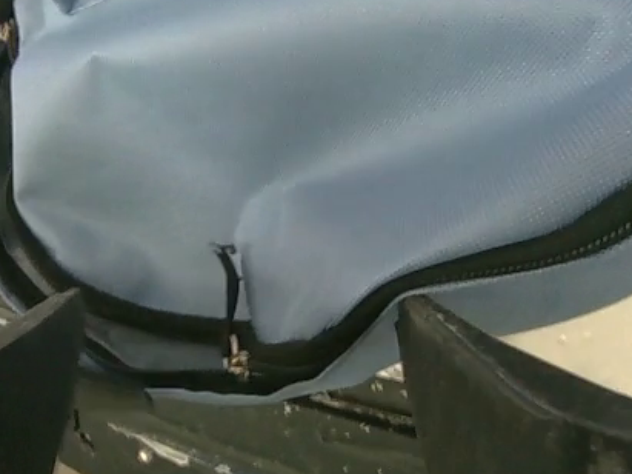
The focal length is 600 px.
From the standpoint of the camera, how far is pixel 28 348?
111mm

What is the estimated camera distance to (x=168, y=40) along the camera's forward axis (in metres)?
0.220

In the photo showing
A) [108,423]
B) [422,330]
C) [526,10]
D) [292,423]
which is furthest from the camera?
[108,423]

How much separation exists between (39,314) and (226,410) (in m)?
0.280

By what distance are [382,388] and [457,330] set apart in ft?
0.687

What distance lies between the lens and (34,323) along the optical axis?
11.7cm

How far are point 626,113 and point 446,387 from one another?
80 mm

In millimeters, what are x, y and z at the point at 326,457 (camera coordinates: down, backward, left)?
(125, -345, -6)

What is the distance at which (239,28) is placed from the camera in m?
0.205

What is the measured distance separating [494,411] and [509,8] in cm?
11.6

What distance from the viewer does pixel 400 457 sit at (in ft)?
1.038

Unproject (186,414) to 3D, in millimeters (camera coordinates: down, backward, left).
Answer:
(122, -410, 89)

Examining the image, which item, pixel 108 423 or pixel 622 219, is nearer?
pixel 622 219

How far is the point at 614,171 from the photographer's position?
0.147 m

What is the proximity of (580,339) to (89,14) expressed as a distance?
0.784ft

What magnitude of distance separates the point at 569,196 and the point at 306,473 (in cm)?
26.0

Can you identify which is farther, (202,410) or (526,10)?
(202,410)

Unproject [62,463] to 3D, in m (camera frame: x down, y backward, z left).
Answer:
(0.204, -0.523, 0.228)

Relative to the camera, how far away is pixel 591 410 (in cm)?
7.8

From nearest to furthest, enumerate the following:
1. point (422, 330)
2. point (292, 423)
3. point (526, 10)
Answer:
point (422, 330)
point (526, 10)
point (292, 423)

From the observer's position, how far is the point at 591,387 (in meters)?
0.089

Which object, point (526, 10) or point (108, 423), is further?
point (108, 423)

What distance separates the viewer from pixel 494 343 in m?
0.109
